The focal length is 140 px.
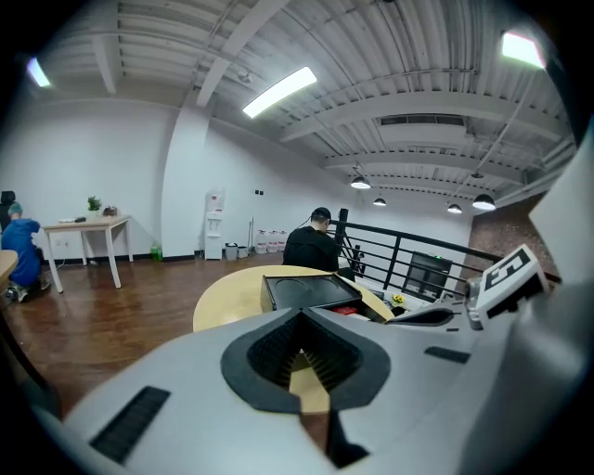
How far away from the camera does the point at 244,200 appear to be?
9.038ft

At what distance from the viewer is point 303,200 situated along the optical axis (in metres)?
3.908

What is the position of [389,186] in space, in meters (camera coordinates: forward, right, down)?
(4.504, 3.302, -1.962)

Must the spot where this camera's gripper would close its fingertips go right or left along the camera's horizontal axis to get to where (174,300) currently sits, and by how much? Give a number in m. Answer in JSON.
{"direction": "left", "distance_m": 1.303}

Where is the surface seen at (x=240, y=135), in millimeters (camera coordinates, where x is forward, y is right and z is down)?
(2304, -1175, -2055)

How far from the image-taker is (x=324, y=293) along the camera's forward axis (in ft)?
1.126

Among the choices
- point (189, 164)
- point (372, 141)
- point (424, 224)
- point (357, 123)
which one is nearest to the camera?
point (189, 164)

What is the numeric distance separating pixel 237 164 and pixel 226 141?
0.492 m

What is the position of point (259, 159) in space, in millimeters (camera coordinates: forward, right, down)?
(2736, -876, -1731)

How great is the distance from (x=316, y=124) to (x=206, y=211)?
2581mm

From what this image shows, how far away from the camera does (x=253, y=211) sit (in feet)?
9.717

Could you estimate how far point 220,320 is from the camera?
28.3 centimetres

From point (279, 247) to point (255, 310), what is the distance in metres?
3.117

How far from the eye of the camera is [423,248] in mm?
4228

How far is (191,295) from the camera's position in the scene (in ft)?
4.099

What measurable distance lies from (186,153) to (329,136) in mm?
2979

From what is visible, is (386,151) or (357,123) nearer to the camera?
(357,123)

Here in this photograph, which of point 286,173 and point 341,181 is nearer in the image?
point 286,173

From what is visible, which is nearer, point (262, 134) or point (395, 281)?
point (262, 134)

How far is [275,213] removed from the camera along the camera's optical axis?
3366mm

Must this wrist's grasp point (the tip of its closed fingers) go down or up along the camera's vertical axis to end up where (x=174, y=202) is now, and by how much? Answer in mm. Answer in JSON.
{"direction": "up", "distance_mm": 621}

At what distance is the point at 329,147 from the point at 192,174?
3284mm

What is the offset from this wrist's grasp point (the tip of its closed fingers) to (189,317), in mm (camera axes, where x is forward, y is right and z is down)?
(846, -981, 645)

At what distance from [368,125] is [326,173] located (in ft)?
7.274

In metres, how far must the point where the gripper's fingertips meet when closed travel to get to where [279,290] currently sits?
0.238

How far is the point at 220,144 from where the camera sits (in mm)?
2097

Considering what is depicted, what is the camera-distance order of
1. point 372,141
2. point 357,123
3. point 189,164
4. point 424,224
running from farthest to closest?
point 424,224 → point 372,141 → point 357,123 → point 189,164
